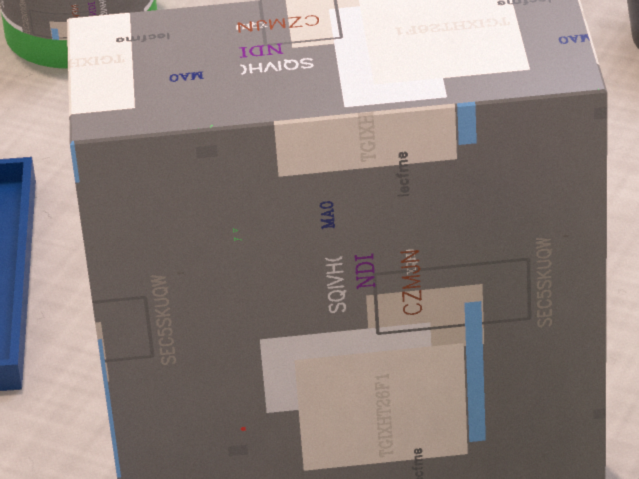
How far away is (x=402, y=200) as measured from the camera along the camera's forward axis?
0.829m

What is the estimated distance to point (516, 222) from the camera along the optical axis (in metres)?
0.838

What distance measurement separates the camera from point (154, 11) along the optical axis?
86.0cm

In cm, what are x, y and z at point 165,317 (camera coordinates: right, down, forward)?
(-4.8, 2.4, 84.9)

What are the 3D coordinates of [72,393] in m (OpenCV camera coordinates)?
(-0.092, 0.057, 1.022)

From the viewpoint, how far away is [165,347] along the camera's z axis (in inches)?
33.69

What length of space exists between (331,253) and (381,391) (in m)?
0.058

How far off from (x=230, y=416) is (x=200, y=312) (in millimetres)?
44

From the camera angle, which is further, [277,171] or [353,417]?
[353,417]

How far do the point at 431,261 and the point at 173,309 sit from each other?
0.081 meters

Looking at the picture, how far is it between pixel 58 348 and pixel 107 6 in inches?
7.75

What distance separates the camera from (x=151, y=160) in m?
0.812

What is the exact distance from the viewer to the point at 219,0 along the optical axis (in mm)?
1231

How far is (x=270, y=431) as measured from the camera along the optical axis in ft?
2.888

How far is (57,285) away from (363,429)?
0.746ft

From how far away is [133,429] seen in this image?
2.871ft

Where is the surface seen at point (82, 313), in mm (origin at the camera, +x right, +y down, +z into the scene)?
(-91, 29, 1059)

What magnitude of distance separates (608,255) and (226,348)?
255 millimetres

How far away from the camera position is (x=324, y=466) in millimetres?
891

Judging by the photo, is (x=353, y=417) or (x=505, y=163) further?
(x=353, y=417)
